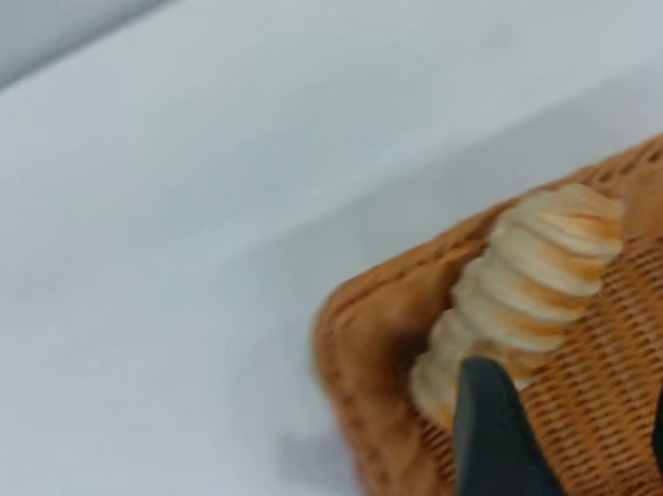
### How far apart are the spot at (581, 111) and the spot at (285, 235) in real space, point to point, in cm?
19.9

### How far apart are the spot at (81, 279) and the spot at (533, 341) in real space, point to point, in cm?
26.2

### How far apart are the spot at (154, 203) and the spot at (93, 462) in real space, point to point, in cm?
15.6

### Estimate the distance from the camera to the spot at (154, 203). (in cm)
40.0

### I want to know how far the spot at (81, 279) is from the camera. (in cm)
39.2

